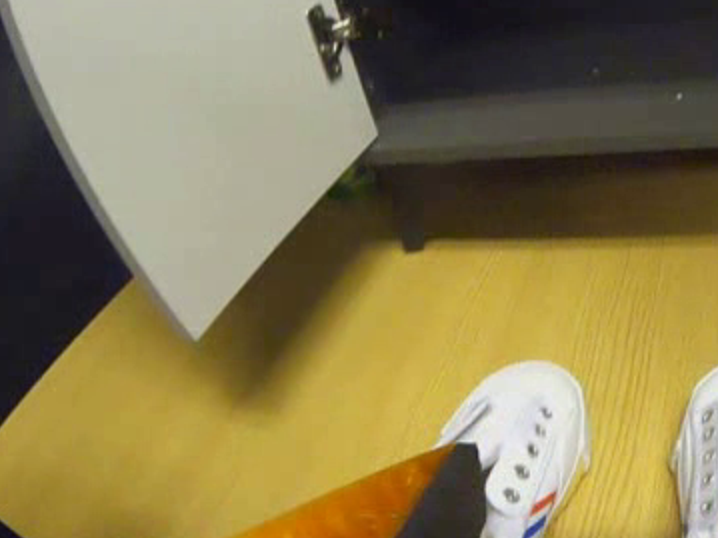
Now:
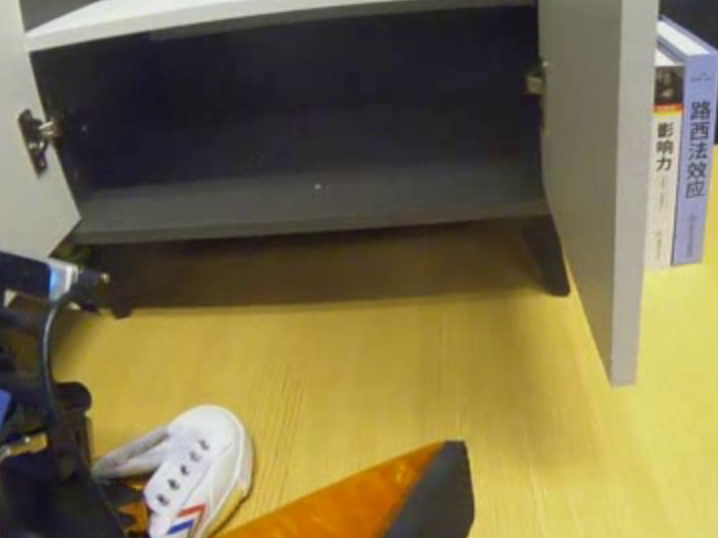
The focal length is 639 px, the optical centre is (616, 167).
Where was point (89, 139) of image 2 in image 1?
[385, 44]
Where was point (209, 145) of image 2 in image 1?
[525, 58]
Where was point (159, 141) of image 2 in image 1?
[458, 55]
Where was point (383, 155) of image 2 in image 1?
out of view
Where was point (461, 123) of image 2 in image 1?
out of view
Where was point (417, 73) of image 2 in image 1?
out of view
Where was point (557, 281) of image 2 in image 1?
out of view
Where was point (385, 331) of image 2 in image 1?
out of view
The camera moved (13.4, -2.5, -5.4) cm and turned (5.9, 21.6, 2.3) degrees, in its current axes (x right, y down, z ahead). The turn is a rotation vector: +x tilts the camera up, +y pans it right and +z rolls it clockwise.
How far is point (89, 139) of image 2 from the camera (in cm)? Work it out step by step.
In image 1: (385, 44)
Lens distortion: too large to triangulate
Depth ≈ 48.0 cm
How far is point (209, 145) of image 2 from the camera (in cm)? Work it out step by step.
In image 1: (525, 58)
Lens distortion: too large to triangulate
Depth ≈ 60.1 cm
